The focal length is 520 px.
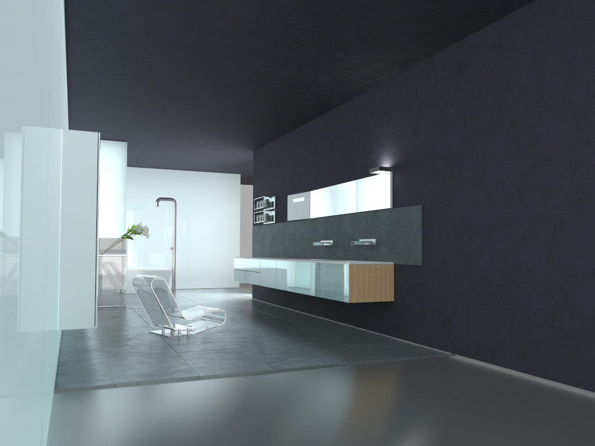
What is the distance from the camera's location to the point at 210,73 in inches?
298

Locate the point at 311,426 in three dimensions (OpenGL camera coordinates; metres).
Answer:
(0.10, -1.46, -3.72)

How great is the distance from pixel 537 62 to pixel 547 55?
0.42ft

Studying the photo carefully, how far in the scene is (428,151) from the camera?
685 centimetres

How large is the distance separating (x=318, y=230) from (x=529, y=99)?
5048 mm

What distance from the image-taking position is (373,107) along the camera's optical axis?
8.14 m

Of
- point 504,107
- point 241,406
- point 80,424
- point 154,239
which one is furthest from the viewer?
point 154,239

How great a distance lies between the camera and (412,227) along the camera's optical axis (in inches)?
278

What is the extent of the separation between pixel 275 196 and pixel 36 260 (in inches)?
392

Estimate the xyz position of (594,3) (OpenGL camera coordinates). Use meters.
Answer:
(2.66, 1.96, -4.71)

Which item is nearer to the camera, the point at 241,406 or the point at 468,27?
the point at 241,406

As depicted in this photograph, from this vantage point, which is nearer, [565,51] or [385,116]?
[565,51]

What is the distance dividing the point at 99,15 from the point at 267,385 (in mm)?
4295

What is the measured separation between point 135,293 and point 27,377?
13.5 m

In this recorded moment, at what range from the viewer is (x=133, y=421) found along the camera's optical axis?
380 cm

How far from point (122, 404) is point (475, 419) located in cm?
278

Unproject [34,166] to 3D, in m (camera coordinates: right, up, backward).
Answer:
(-0.94, 0.20, -1.88)

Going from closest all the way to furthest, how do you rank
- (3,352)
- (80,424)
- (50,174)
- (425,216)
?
1. (3,352)
2. (50,174)
3. (80,424)
4. (425,216)

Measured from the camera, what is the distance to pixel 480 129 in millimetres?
5978

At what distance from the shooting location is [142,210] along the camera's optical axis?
16.1 metres

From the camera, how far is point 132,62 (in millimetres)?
7144

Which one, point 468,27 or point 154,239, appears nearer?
point 468,27

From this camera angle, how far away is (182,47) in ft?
21.6
